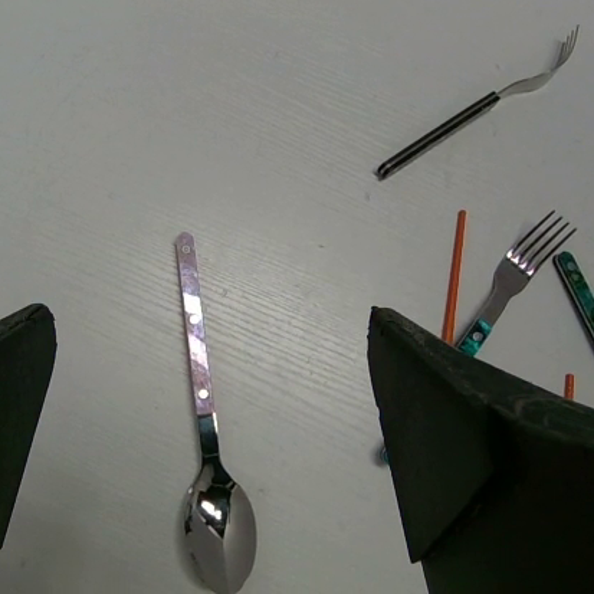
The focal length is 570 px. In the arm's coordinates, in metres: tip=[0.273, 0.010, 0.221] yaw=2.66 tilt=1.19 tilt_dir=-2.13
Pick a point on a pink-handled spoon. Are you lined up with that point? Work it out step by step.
Pink-handled spoon: at (203, 407)
Where the gripper would land if lowered vertically: (164, 379)
Error right in the picture: about 0.024 m
Error up in the picture: about -0.017 m
Picture right, in the arm's axes = (cos(yaw), sin(yaw)) = (cos(2.66), sin(2.66)) = (-0.886, 0.463)
Picture up, in the arm's axes = (-sin(yaw), cos(yaw)) = (-0.463, -0.886)
Move = error right * picture right + error up * picture up = 0.024 * (-0.886, 0.463) + (-0.017) * (-0.463, -0.886) = (-0.013, 0.026) m
Target = tip + move = (0.273, 0.010) + (-0.013, 0.026) = (0.260, 0.036) m
Length of the move = sqrt((-0.013)^2 + 0.026^2) = 0.029 m
Lined up (within 0.02 m)? 0.029 >= 0.02, so no
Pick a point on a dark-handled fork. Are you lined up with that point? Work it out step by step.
Dark-handled fork: at (468, 117)
Where the gripper would land if lowered vertically: (164, 379)
Error right in the picture: about 0.218 m
Error up in the picture: about 0.193 m
Picture right, in the arm's axes = (cos(yaw), sin(yaw)) = (cos(2.66), sin(2.66)) = (-0.886, 0.463)
Picture up, in the arm's axes = (-sin(yaw), cos(yaw)) = (-0.463, -0.886)
Move = error right * picture right + error up * picture up = 0.218 * (-0.886, 0.463) + 0.193 * (-0.463, -0.886) = (-0.283, -0.070) m
Target = tip + move = (0.273, 0.010) + (-0.283, -0.070) = (-0.010, -0.060) m
Length of the move = sqrt((-0.283)^2 + (-0.070)^2) = 0.292 m
Lined up (within 0.02 m)? 0.292 >= 0.02, so no
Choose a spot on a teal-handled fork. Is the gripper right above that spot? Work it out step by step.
Teal-handled fork: at (506, 281)
Where the gripper would land if lowered vertically: (164, 379)
Error right in the picture: about 0.237 m
Error up in the picture: about 0.070 m
Picture right, in the arm's axes = (cos(yaw), sin(yaw)) = (cos(2.66), sin(2.66)) = (-0.886, 0.463)
Picture up, in the arm's axes = (-sin(yaw), cos(yaw)) = (-0.463, -0.886)
Move = error right * picture right + error up * picture up = 0.237 * (-0.886, 0.463) + 0.070 * (-0.463, -0.886) = (-0.242, 0.048) m
Target = tip + move = (0.273, 0.010) + (-0.242, 0.048) = (0.031, 0.058) m
Length of the move = sqrt((-0.242)^2 + 0.048^2) = 0.247 m
Lined up (within 0.02 m)? 0.247 >= 0.02, so no
